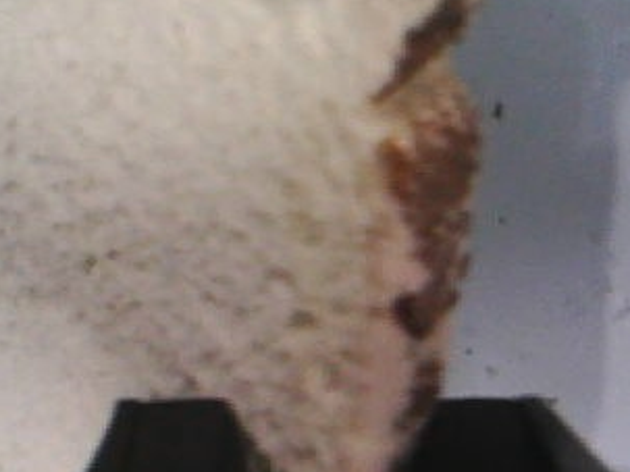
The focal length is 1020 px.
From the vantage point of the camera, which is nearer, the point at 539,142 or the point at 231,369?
the point at 231,369

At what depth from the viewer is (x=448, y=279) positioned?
0.362ft

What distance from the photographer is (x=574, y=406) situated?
14.9cm

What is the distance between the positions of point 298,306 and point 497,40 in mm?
55

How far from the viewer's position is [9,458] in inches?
5.73

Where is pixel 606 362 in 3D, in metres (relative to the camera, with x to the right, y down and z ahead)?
(0.041, 0.018, 0.145)

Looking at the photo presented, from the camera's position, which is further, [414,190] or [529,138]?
[529,138]

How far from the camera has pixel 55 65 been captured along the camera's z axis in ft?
0.416

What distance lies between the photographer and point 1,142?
13.4cm

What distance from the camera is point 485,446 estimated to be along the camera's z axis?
0.107 meters

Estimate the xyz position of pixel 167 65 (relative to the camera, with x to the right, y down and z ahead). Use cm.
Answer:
(-1.7, -2.0, 11.8)

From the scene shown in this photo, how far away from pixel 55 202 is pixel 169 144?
0.021 meters

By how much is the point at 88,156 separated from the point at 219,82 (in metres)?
0.023

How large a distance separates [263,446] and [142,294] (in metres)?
0.024

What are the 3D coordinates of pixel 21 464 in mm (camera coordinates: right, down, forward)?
(-41, 32, 144)

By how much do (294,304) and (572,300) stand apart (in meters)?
0.051

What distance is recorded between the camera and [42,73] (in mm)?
128

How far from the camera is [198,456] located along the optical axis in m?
0.099

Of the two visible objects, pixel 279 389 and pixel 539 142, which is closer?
pixel 279 389

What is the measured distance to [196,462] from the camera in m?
0.098
